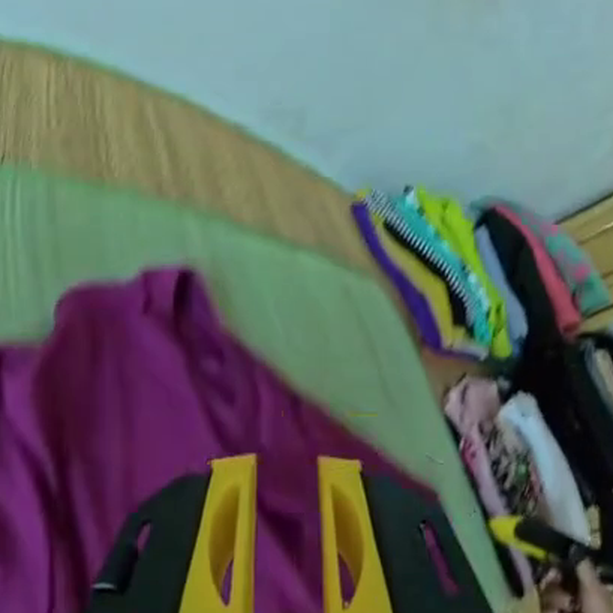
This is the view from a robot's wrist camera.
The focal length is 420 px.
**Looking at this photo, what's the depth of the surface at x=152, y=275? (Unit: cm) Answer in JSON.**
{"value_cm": 36.7}

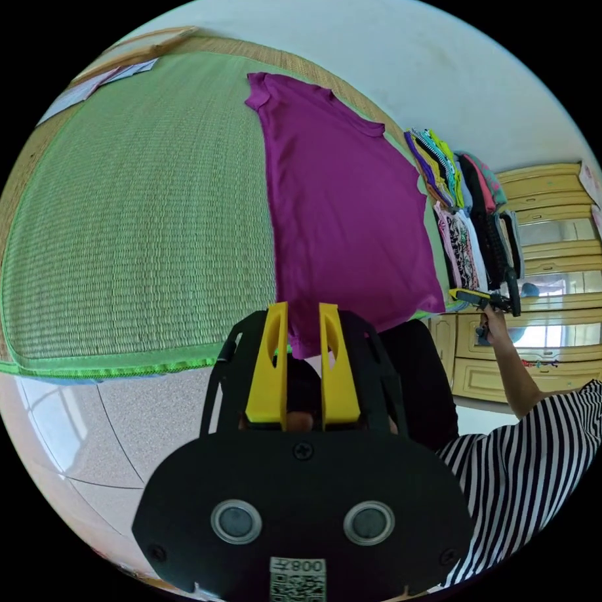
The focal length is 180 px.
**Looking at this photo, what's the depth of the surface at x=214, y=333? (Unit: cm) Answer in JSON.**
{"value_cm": 17.3}

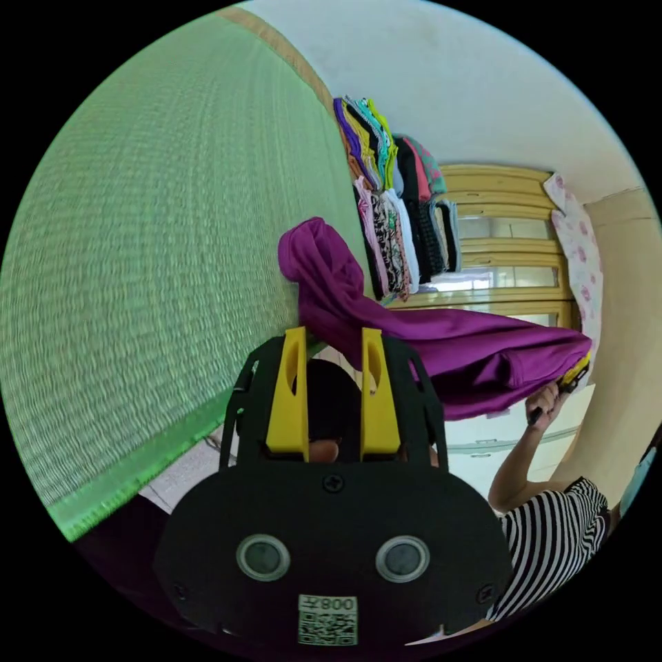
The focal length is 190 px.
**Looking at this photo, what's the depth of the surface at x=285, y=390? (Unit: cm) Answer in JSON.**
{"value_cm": 8.1}

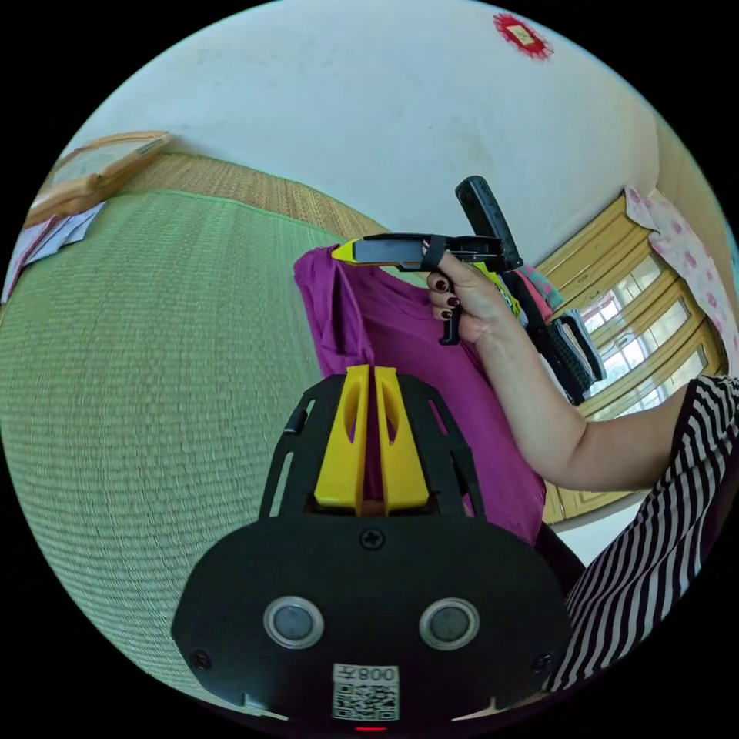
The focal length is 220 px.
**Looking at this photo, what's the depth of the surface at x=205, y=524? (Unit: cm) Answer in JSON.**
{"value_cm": 9.8}

